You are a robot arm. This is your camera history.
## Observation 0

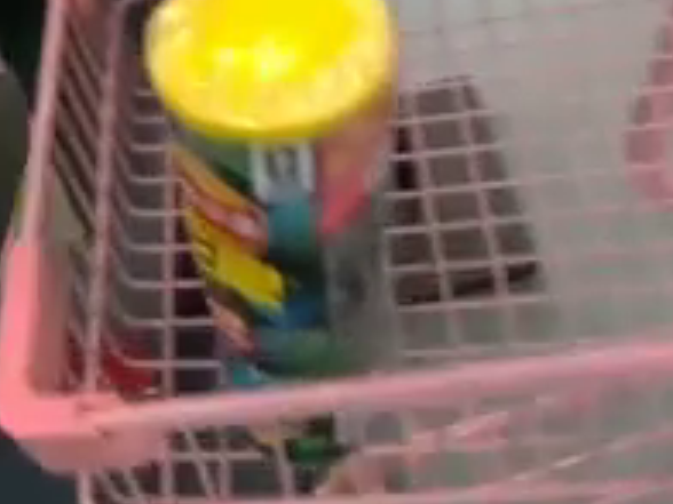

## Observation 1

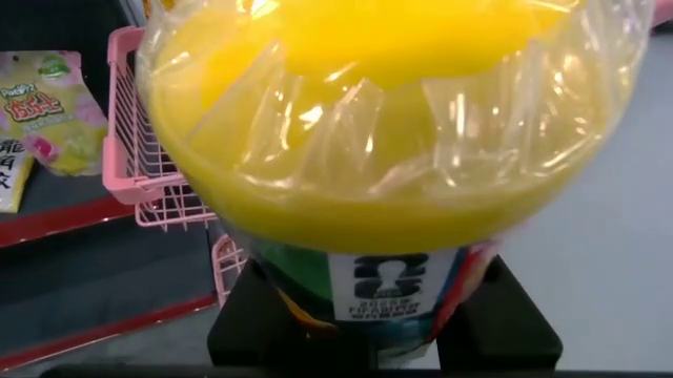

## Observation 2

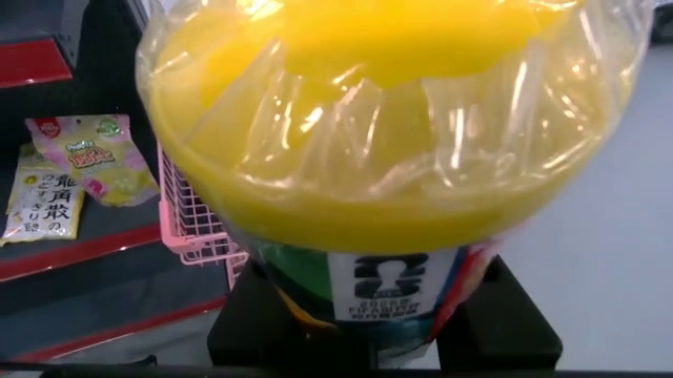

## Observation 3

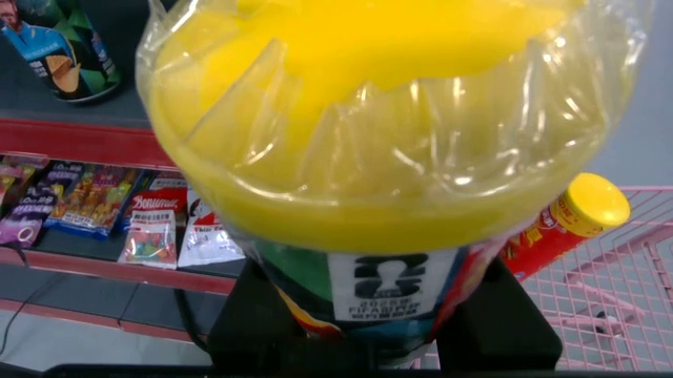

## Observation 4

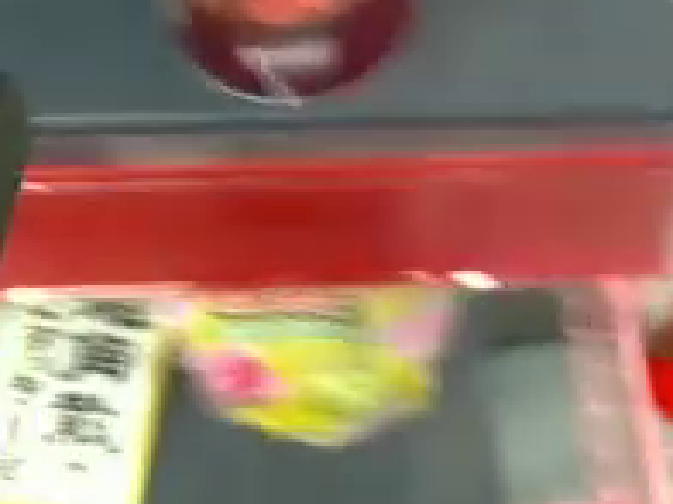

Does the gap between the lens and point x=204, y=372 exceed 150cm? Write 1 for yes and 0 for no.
0
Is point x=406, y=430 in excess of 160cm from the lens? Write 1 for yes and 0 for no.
0
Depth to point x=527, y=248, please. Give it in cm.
29.0
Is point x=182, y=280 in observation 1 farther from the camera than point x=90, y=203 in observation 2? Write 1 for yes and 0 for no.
1
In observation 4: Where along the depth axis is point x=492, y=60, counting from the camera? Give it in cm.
27.5
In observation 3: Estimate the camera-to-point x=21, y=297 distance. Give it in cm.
109.9
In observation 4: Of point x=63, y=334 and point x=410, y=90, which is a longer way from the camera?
point x=63, y=334
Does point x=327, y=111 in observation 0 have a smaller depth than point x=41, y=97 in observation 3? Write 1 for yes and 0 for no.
1
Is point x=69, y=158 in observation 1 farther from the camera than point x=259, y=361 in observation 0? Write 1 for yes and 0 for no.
1
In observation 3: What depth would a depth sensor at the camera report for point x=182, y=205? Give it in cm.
72.1
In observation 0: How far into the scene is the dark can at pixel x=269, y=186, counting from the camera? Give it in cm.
30.9
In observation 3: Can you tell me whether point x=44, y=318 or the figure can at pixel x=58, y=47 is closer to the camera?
figure can at pixel x=58, y=47
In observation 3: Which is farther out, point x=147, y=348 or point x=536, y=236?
point x=147, y=348
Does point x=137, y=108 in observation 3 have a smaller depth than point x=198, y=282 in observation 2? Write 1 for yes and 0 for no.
1
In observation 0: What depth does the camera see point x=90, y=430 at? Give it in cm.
34.3
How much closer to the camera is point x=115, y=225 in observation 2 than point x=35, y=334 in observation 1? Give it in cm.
12.0
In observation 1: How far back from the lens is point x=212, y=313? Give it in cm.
97.7
